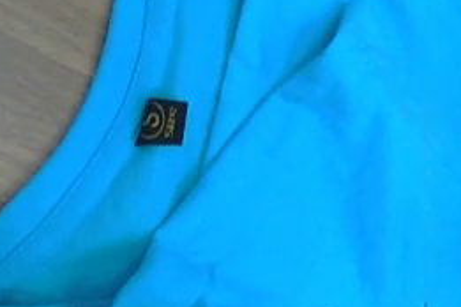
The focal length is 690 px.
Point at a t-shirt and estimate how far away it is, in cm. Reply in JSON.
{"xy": [334, 122], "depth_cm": 26.8}
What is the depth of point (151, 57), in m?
0.244
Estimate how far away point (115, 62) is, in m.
0.238
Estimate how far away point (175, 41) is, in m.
0.247
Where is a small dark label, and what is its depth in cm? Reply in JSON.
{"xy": [165, 117], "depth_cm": 24.0}
